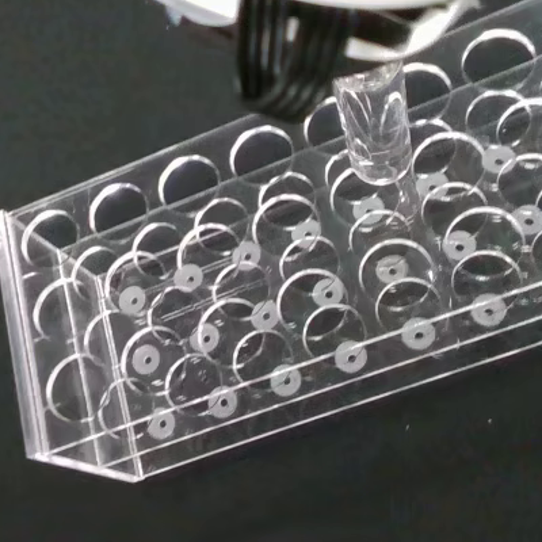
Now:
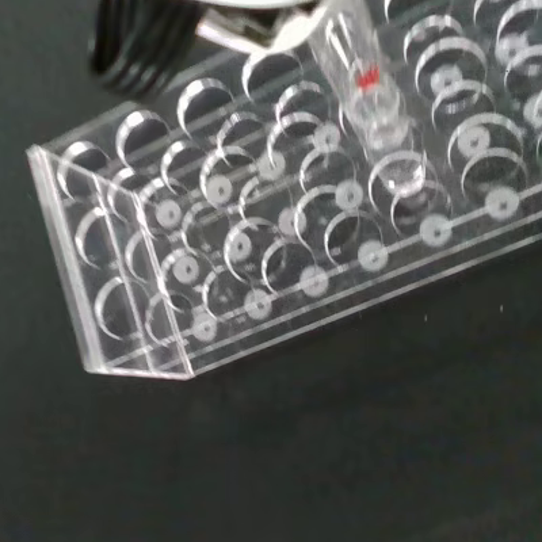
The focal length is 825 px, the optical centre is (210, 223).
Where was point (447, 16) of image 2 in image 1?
[438, 119]
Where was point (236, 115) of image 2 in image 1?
[216, 197]
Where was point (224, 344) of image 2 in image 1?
[180, 443]
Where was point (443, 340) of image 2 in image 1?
[423, 454]
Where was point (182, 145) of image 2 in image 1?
[156, 223]
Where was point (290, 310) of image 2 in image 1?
[257, 410]
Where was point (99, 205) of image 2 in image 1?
[61, 278]
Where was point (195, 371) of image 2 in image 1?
[145, 474]
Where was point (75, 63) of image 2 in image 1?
[49, 136]
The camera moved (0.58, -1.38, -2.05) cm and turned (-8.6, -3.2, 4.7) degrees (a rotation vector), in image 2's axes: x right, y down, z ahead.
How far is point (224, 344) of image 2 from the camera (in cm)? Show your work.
In image 1: (180, 443)
Lens distortion: small
Corrected for the turn = (180, 443) rotated by (8.6, 3.2, -4.7) degrees = (239, 314)
Shift in y = 314 - 344 = -30 px
Pixels from centre = 314 - 223 = 91 px
Depth = (focal length * move down - pixels from centre * move ahead) / shift = (825 * (-1.38) - 91 * (-2.05)) / (-30) = (-1138.5 - (-186.55)) / (-30) = -951.95 / (-30) = 31.7 cm
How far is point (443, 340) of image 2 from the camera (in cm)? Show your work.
In image 1: (423, 454)
Lens distortion: small
Corrected for the turn = (423, 454) rotated by (8.6, 3.2, -4.7) degrees = (479, 308)
Shift in x = 479 - 443 = 36 px
Pixels from centre = 479 - 210 = 269 px
Depth = (focal length * move right - pixels from centre * move ahead) / shift = (825 * 0.58 - 269 * (-2.05)) / 36 = (478.5 - (-551.45)) / 36 = 1029.95 / 36 = 28.6 cm
